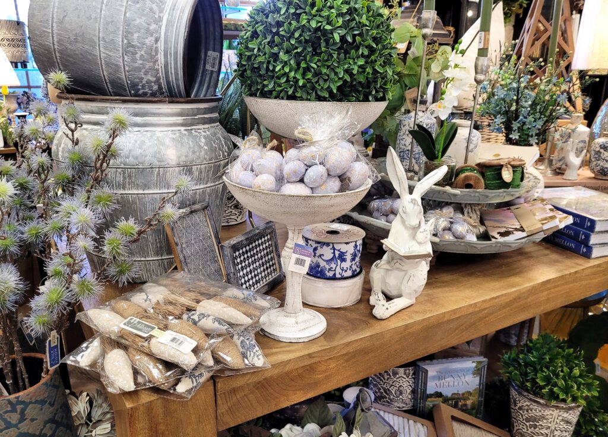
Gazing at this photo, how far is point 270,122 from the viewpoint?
99 cm

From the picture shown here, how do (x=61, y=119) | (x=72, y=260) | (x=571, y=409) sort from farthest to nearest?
(x=571, y=409) > (x=61, y=119) > (x=72, y=260)

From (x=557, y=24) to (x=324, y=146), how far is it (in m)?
1.22

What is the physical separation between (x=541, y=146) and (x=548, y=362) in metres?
1.25

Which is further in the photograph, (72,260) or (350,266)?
(350,266)

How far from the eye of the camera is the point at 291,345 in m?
0.77

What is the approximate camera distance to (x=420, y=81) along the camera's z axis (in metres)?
1.04

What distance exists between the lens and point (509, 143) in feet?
5.69

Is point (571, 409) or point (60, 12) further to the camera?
point (571, 409)

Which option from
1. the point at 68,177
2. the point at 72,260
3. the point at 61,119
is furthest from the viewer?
the point at 61,119

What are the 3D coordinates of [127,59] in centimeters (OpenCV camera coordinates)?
(-34, -30, 85)

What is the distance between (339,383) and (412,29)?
919 millimetres

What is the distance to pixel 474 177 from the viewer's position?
1.04 metres

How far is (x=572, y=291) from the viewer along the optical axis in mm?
1126

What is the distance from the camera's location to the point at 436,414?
1128mm

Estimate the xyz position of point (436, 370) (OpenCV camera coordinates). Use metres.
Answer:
(0.35, 0.40, 1.18)

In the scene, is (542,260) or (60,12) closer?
(60,12)

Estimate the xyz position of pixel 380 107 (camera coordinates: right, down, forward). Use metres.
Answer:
(0.17, -0.25, 1.00)

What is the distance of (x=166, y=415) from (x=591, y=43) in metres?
2.50

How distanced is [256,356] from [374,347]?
0.82 feet

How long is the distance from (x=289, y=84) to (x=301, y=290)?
0.42 m

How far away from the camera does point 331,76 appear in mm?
905

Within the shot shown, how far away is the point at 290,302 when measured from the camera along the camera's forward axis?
0.78 m
